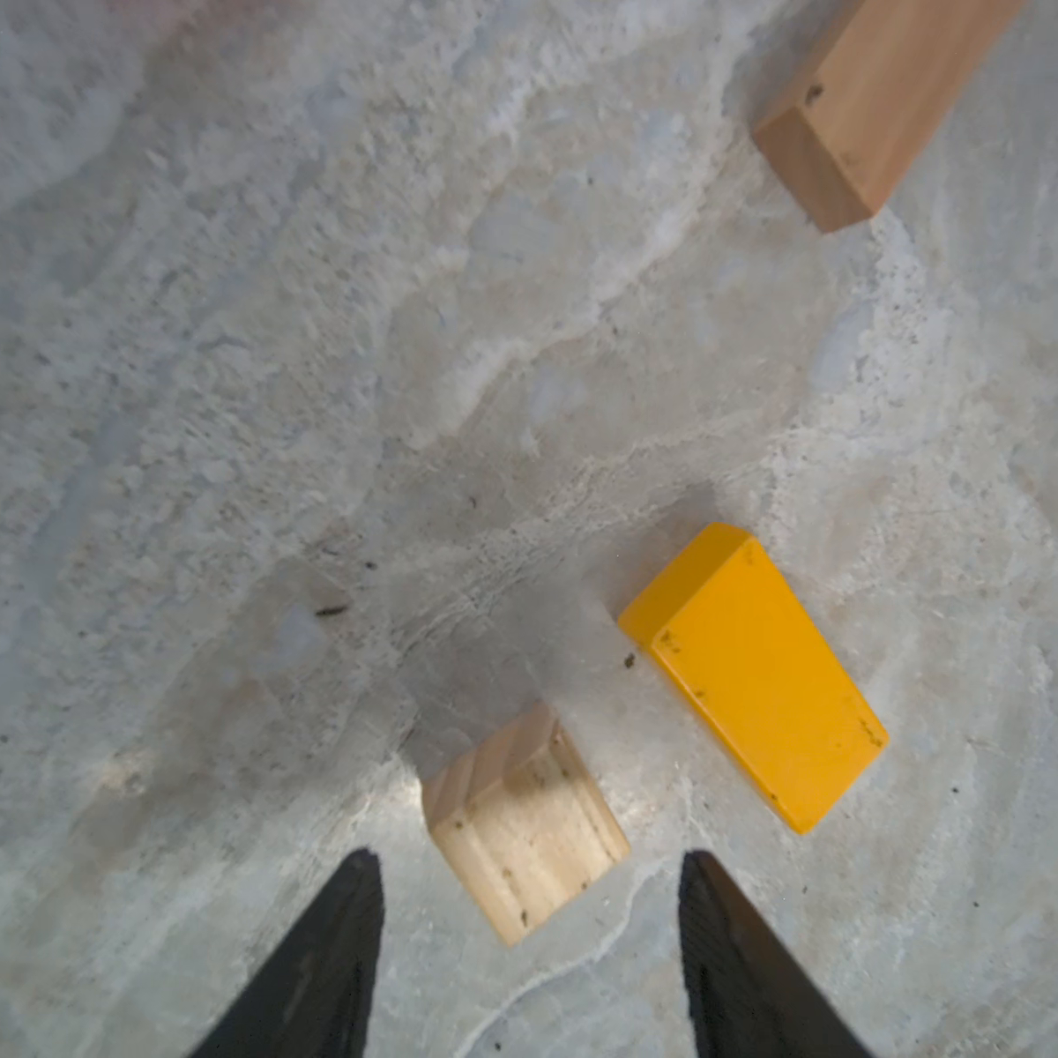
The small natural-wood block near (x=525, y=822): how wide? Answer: about 2.9 cm
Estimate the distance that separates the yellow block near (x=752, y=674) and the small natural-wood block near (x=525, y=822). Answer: about 5.0 cm
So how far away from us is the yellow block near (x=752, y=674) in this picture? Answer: about 11.5 cm
